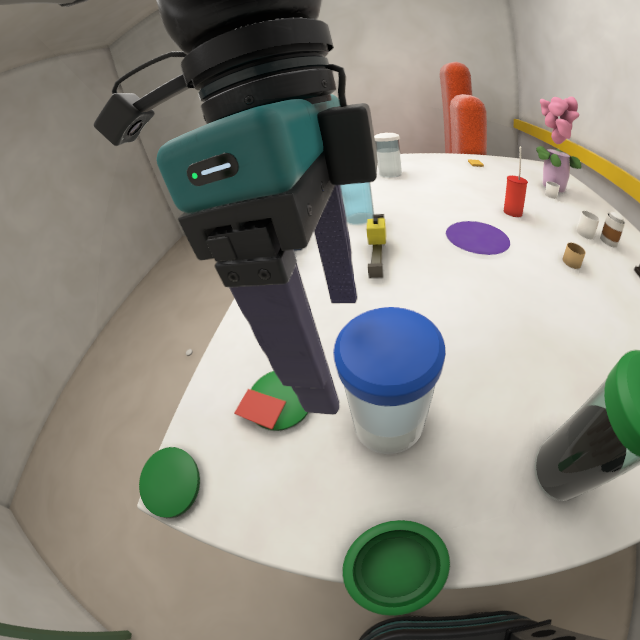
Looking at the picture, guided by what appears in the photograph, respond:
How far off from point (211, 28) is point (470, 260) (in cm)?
65.1

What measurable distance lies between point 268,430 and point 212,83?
0.412 m

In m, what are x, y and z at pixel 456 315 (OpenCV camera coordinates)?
(0.250, -0.008, 0.480)

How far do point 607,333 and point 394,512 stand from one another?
20.72 inches

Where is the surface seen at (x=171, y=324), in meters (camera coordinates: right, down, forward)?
(-1.086, 0.033, 1.885)

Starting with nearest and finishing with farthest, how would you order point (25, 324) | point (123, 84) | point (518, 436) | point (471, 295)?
point (518, 436) → point (471, 295) → point (25, 324) → point (123, 84)

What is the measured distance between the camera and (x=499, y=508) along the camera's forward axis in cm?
24.6

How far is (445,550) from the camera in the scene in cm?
21.6

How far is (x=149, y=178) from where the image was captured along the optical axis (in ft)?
8.162

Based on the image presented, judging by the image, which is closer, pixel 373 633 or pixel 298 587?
pixel 373 633

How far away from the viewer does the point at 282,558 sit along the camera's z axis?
0.261 meters

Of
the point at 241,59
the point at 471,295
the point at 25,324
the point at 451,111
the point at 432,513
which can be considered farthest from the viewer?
the point at 25,324

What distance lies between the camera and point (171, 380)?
150.0 cm

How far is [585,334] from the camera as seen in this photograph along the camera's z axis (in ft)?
1.222

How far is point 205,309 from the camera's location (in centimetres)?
191.8

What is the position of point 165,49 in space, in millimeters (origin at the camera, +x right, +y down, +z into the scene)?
(-1427, -2498, 1477)

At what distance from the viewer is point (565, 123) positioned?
0.565 m

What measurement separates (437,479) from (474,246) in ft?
1.798

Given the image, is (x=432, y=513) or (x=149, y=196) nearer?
(x=432, y=513)

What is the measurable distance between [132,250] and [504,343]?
308.8 cm

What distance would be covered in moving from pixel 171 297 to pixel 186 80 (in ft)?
7.834

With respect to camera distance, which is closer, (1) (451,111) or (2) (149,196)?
(1) (451,111)

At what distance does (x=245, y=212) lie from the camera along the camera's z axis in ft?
0.277
